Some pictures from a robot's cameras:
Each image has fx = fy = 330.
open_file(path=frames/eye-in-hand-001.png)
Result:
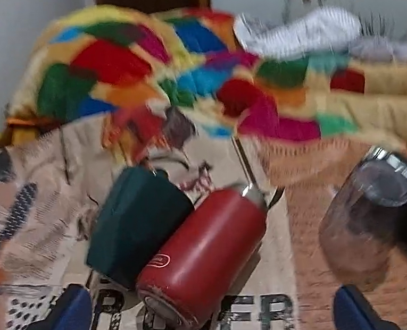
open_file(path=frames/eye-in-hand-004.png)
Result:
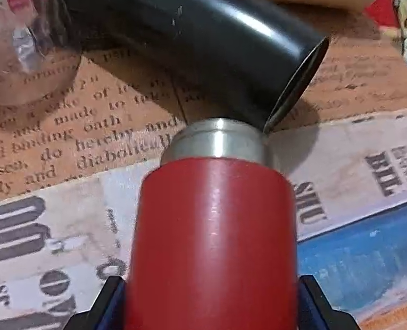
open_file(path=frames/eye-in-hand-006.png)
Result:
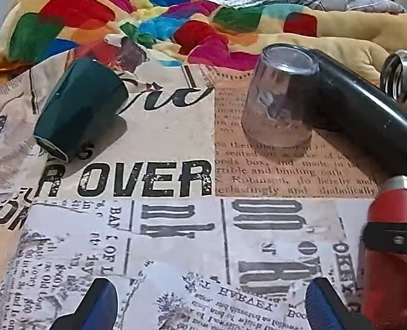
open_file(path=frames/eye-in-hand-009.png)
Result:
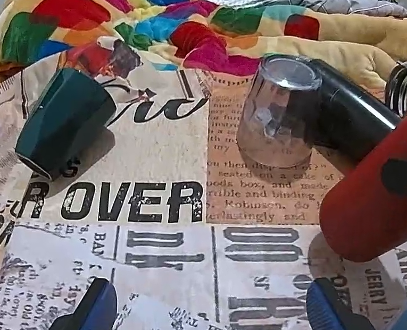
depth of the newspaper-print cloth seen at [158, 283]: 21.7 cm
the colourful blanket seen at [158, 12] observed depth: 82.0 cm
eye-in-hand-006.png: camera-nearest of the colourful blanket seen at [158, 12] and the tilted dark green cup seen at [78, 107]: the tilted dark green cup
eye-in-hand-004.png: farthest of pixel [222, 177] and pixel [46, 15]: pixel [46, 15]
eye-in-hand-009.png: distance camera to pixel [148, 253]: 23.4 cm
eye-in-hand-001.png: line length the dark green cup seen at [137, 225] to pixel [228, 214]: 7.1 cm
